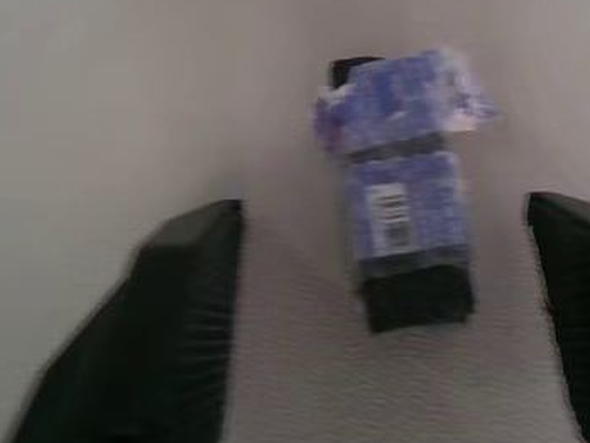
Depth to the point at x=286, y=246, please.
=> 4.1 in
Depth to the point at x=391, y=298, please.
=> 3.7 in
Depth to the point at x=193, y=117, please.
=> 4.4 in
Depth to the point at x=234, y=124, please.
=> 4.3 in
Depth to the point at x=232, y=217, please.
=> 3.9 in
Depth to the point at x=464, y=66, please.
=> 4.3 in
